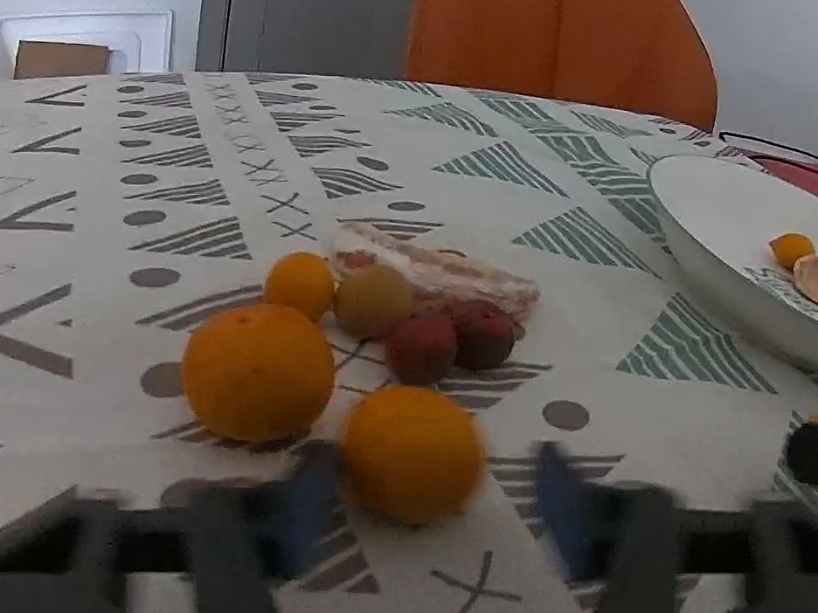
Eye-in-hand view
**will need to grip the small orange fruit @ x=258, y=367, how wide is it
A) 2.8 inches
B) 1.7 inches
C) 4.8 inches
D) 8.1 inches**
B) 1.7 inches

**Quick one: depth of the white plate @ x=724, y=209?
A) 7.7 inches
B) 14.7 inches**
B) 14.7 inches

